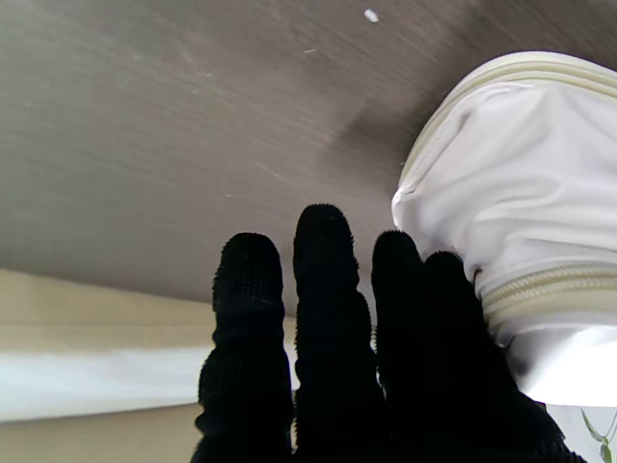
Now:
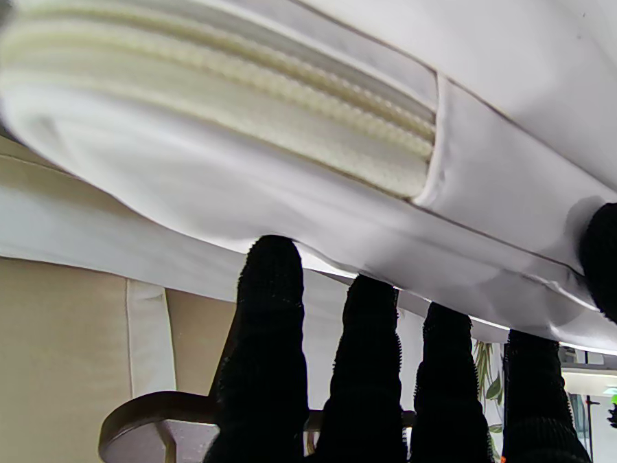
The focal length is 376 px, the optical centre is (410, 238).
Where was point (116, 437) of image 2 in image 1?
out of view
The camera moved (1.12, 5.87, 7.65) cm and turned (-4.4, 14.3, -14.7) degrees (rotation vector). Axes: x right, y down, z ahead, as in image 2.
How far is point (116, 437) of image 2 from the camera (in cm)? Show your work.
Same point in image 1: out of view, so can't triangulate
Depth ≈ 17.5 cm
